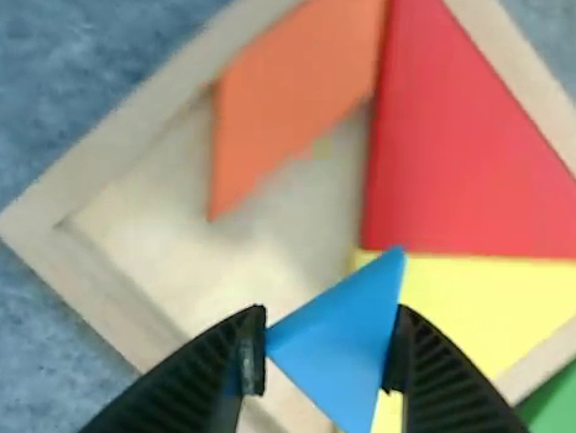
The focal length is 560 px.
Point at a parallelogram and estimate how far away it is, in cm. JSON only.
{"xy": [287, 84], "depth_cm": 12.6}
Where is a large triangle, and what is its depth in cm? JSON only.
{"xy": [454, 158], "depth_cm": 13.1}
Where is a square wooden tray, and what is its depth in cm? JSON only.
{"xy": [158, 238], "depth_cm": 13.8}
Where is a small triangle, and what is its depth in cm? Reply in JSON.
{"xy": [336, 360], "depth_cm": 11.2}
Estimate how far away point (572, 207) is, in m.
0.14
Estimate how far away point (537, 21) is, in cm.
13.7
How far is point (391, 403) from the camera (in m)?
0.14
